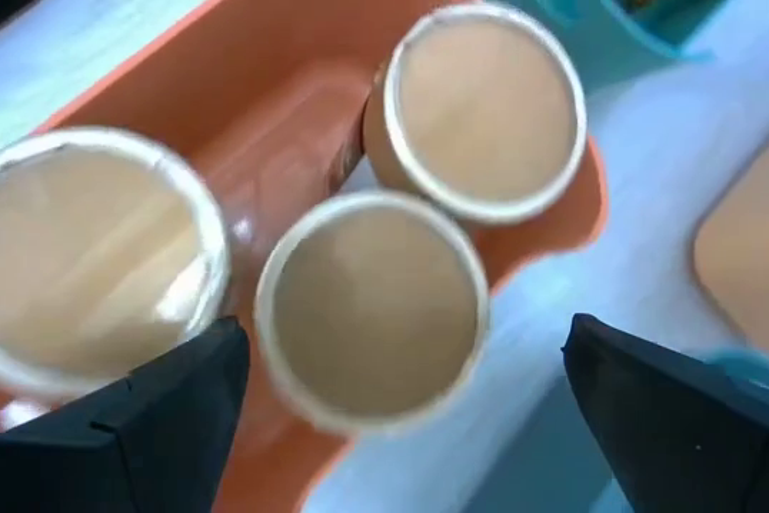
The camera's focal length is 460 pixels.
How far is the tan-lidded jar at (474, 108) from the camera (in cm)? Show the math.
True size ≈ 5.7 cm
Opposite edges: (386, 66), (579, 159)
Apparent size = √((579 - 386)² + (159 - 66)²) = 214 px
Distance = focal length × true size / apparent size = 460 × 5.7 / 214 = 12.3 cm
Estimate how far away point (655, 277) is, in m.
0.260
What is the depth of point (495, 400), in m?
0.236
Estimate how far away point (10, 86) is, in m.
0.196
